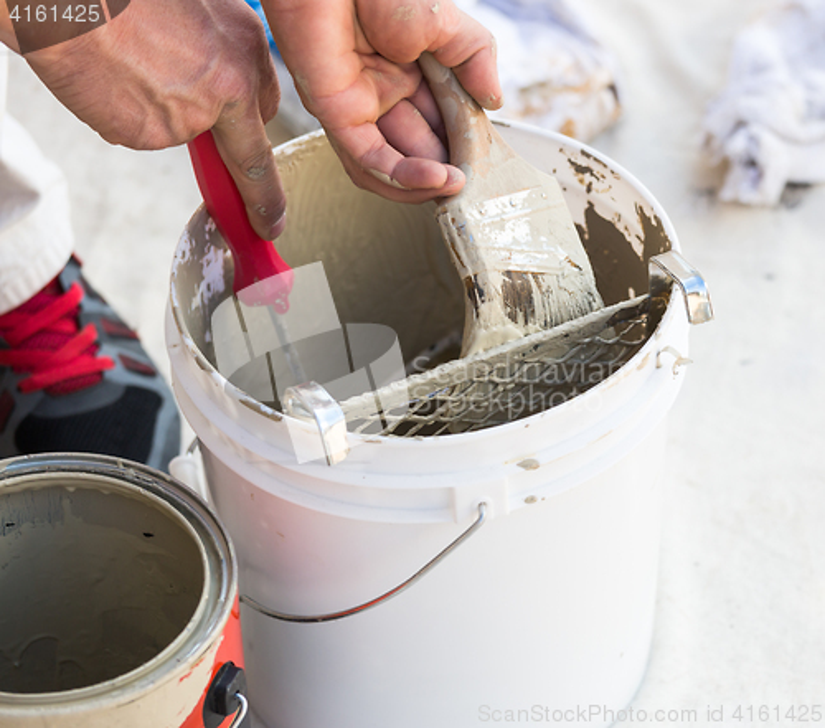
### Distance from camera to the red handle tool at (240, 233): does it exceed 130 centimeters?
no

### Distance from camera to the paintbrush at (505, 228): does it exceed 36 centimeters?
yes

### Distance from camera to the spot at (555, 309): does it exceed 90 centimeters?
no

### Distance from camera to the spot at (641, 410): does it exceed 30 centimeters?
yes

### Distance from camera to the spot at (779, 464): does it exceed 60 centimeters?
yes

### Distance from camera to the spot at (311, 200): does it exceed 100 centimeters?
no

